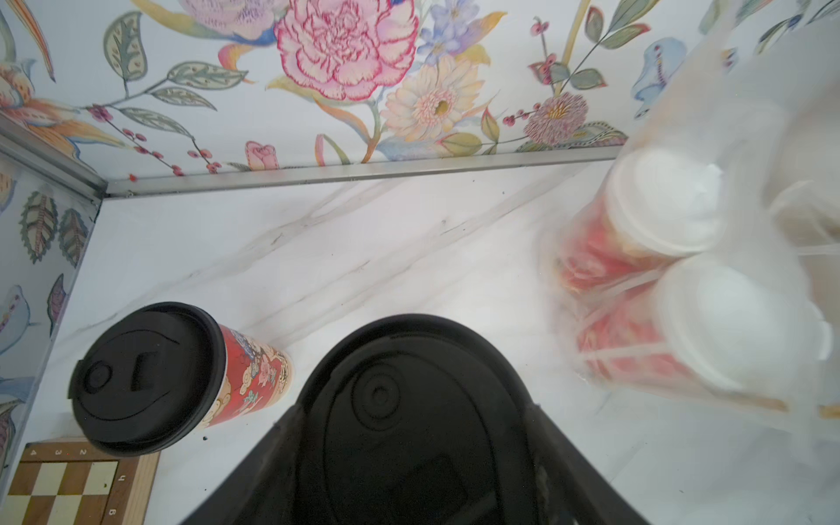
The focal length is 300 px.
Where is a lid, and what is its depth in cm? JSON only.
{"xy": [150, 372], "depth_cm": 18.7}
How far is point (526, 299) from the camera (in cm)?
37.5
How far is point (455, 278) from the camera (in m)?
0.39
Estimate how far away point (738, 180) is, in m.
0.21
